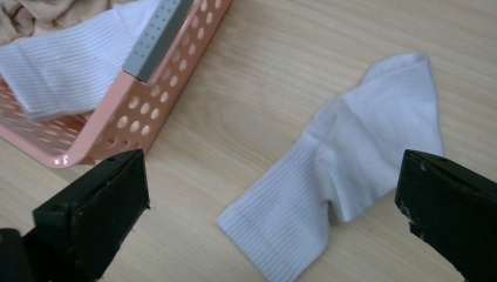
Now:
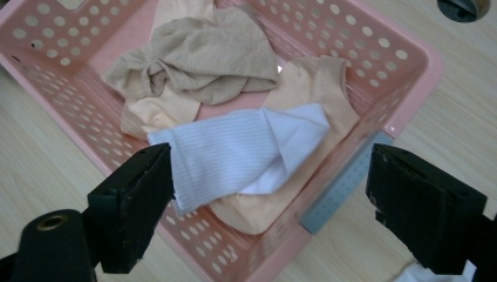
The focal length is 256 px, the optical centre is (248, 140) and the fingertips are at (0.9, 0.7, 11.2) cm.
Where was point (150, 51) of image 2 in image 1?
out of view
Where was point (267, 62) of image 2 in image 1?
out of view
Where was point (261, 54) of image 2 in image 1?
out of view
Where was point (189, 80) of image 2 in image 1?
[48, 6]
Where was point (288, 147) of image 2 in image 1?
[139, 29]
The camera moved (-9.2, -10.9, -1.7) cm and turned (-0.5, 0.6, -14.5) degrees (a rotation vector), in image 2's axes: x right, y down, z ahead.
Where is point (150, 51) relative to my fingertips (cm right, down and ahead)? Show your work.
In image 1: out of view, so can't triangulate
Estimated depth ≈ 27.0 cm
Right of the camera = (x - centre x) · depth / focal length = (150 - 248) · 27.0 / 256 = -10.3 cm
Down from the camera = (y - centre y) · depth / focal length = (51 - 140) · 27.0 / 256 = -9.4 cm
From the fingertips = (right, down, depth) - fingertips = (-10.3, -9.4, 27.0) - (0.9, 0.7, 11.2) = (-11.2, -10.1, 15.8) cm
If I closed now, would that point be between the fingertips? no
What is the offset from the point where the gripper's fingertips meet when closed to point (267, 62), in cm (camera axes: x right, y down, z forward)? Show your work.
In image 1: out of view, so can't triangulate
Estimated depth ≈ 24.6 cm
Right of the camera = (x - centre x) · depth / focal length = (267 - 248) · 24.6 / 256 = 1.8 cm
Down from the camera = (y - centre y) · depth / focal length = (62 - 140) · 24.6 / 256 = -7.5 cm
From the fingertips = (right, down, depth) - fingertips = (1.8, -7.5, 24.6) - (0.9, 0.7, 11.2) = (0.9, -8.2, 13.4) cm
If I closed now, would that point be between the fingertips? no
